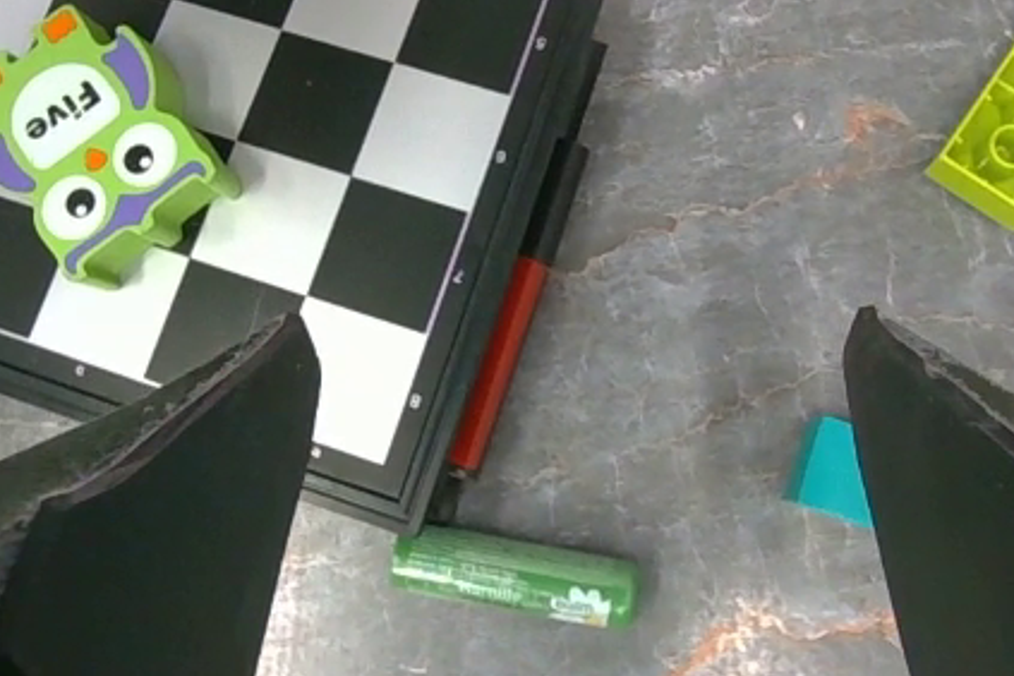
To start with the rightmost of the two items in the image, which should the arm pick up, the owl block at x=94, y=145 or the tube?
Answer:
the tube
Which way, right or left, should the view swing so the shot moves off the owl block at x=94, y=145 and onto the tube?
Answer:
right
